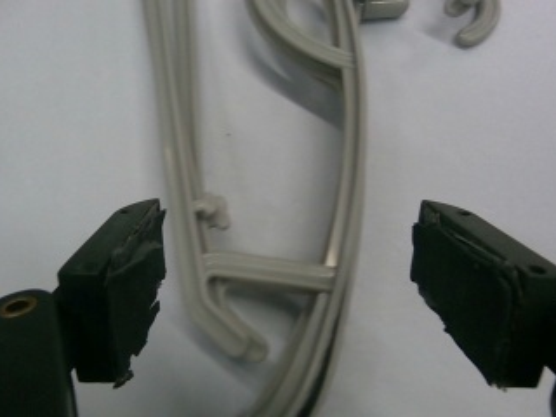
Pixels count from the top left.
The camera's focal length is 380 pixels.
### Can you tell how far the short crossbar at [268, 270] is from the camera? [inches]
Estimated at 6.5 inches.

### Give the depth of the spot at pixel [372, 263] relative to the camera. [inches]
It's roughly 7.2 inches from the lens.

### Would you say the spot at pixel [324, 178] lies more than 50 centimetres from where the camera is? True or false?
false

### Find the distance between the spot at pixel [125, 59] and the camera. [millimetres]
Depth: 216 millimetres.

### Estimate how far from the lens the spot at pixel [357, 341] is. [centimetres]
17.1 centimetres or so.

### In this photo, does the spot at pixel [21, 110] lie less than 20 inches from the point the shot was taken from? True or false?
true

